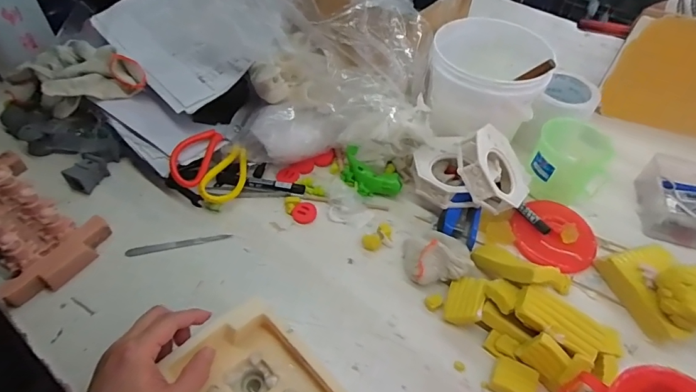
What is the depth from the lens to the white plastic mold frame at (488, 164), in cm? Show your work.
Edge pixels: (475, 131), (517, 208)
Real size parallel to the image plane: about 12.3 cm
Size in the image = sqrt((517 - 475)^2 + (208 - 131)^2) = 88 px
Focal length: about 420 px
Depth = focal length * real size / size in the image = 420 * 12.3 / 88 = 58.7 cm
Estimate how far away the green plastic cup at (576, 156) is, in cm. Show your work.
Edge pixels: (569, 118), (569, 204)
Real size parallel to the image plane: about 13.1 cm
Size in the image = 204 - 118 = 86 px
Depth = focal length * real size / size in the image = 420 * 13.1 / 86 = 64.0 cm
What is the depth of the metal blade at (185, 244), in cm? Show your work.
Edge pixels: (124, 253), (231, 234)
Real size parallel to the image plane: about 14.9 cm
Size in the image = sqrt((231 - 124)^2 + (253 - 234)^2) = 109 px
Depth = focal length * real size / size in the image = 420 * 14.9 / 109 = 57.4 cm
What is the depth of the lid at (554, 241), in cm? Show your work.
Edge pixels: (514, 242), (597, 242)
Real size parallel to the image plane: about 11.9 cm
Size in the image = 597 - 514 = 83 px
Depth = focal length * real size / size in the image = 420 * 11.9 / 83 = 60.2 cm
